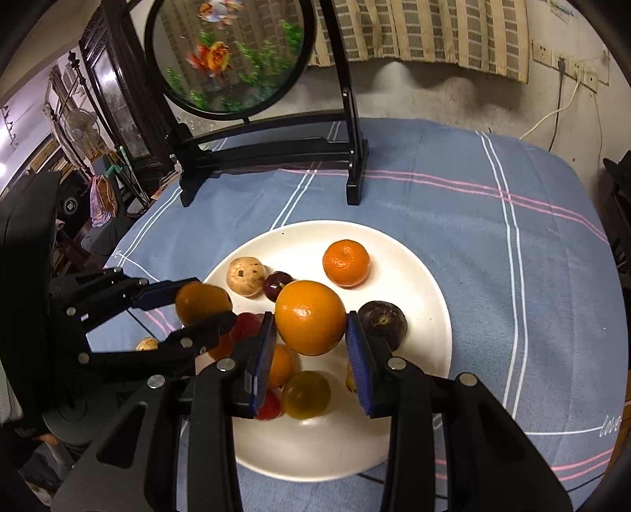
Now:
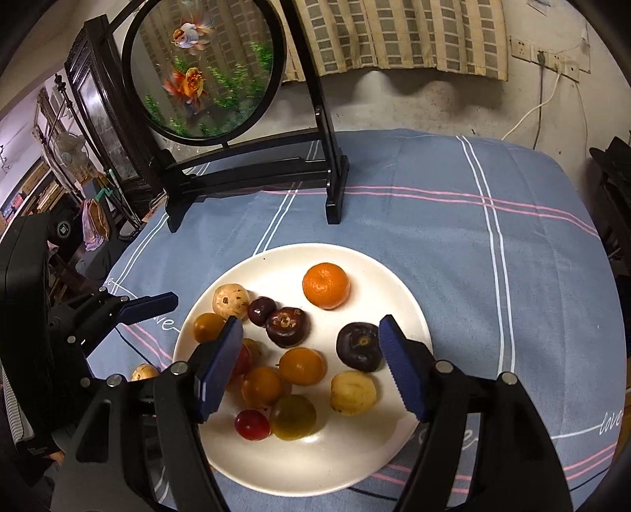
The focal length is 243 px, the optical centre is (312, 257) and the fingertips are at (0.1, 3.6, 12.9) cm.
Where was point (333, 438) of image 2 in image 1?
[347, 419]
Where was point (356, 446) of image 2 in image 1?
[369, 429]
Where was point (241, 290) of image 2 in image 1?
[258, 263]
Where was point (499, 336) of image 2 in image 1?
[513, 325]
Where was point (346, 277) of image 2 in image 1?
[367, 255]
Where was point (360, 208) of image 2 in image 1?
[380, 191]
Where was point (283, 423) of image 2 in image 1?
[296, 402]
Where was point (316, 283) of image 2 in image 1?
[338, 259]
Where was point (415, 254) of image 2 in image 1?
[433, 239]
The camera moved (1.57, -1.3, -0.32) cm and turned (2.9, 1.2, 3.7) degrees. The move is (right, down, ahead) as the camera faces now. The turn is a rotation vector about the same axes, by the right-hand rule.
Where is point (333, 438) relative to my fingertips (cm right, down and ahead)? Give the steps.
In image 1: (347, 419)
Lens distortion: too large to triangulate
Estimated depth ≈ 16.2 cm
Right of the camera ≈ 1.8 cm
Down from the camera ≈ 15.3 cm
From the fingertips = (right, down, depth) - fingertips = (1.8, 15.3, 16.2) - (0.1, 3.6, 12.9) = (1.7, 11.7, 3.3) cm
Between the fingers? no
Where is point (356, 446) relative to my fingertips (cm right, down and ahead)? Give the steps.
In image 1: (369, 429)
Lens distortion: too large to triangulate
Estimated depth ≈ 15.0 cm
Right of the camera ≈ 3.6 cm
Down from the camera ≈ 15.4 cm
From the fingertips = (right, down, depth) - fingertips = (3.6, 15.4, 15.0) - (0.1, 3.6, 12.9) = (3.5, 11.8, 2.1) cm
Between the fingers? no
